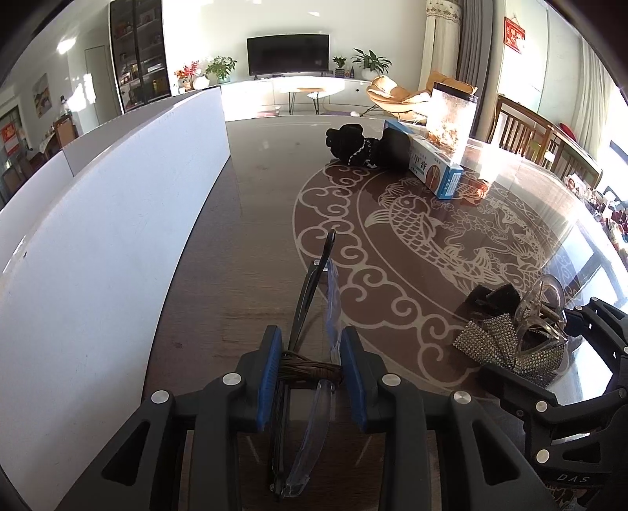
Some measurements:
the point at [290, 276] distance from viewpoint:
159 millimeters
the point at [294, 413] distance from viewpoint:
105 millimeters
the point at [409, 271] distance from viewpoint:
161 millimeters
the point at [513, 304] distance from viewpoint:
105 millimeters
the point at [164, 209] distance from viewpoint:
140 millimeters
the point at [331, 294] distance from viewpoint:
149 millimeters
